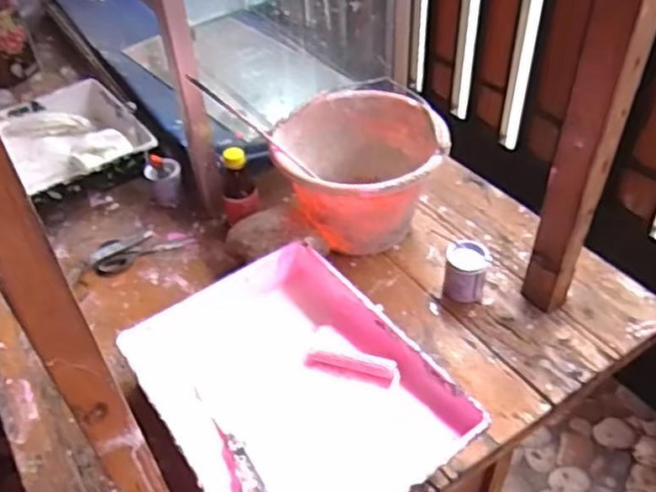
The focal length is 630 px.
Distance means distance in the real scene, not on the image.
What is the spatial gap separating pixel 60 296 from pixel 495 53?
1328 millimetres

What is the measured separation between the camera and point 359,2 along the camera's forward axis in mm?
972

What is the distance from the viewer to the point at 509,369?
0.808 m

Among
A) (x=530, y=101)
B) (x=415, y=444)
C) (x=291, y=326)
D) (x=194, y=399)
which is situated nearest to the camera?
(x=415, y=444)

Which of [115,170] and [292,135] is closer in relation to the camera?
[292,135]

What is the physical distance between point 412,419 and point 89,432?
0.353 metres

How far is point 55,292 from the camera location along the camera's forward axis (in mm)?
368

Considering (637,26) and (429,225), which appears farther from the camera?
(429,225)

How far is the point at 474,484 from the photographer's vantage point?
48.73 inches

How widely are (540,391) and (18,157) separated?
3.013 feet

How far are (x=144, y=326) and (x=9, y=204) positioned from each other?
1.587 feet

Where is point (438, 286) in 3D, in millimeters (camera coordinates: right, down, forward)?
(156, 58, 912)

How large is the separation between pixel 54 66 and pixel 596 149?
1.282m

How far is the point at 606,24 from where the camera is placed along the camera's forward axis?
24.23 inches

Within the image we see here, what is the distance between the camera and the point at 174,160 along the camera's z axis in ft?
3.450

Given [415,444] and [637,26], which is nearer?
[637,26]

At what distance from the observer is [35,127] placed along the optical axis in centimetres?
121.2

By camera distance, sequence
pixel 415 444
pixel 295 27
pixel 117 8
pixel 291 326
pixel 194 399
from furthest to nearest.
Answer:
pixel 117 8 > pixel 295 27 > pixel 291 326 > pixel 194 399 > pixel 415 444

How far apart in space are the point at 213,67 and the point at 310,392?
0.787 m

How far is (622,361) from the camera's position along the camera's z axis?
0.822 metres

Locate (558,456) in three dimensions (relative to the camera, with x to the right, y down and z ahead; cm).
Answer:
(53.7, 49.1, 150.9)

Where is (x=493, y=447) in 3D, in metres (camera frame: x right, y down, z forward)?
(0.188, 0.230, 0.734)

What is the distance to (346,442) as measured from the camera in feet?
2.239
